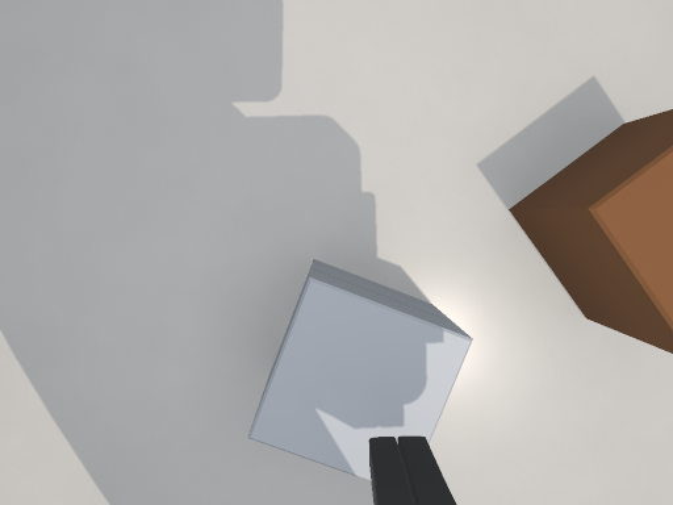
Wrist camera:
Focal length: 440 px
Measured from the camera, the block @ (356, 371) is 12cm away.
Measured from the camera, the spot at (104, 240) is 16cm away.
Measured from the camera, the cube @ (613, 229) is 11cm away.
